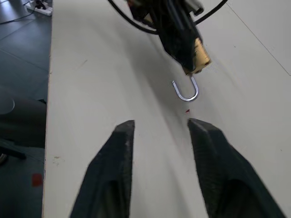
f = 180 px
Query: Depth estimate for the spot at pixel (132, 80), please. Tell me briefly.
Result: Depth: 0.240 m.
Query: Estimate the extra distance from the camera to the spot at pixel (174, 186) compared with the spot at pixel (185, 26). Tell me briefly.
Result: Approximately 0.034 m.
Query: Is distance camera to the spot at pixel (100, 55) smaller than 0.2 m? Reply YES or NO.
Result: NO
Query: How much distance separates the camera from the spot at pixel (159, 87)? Answer in a sentence.
Result: It's 0.241 m away.
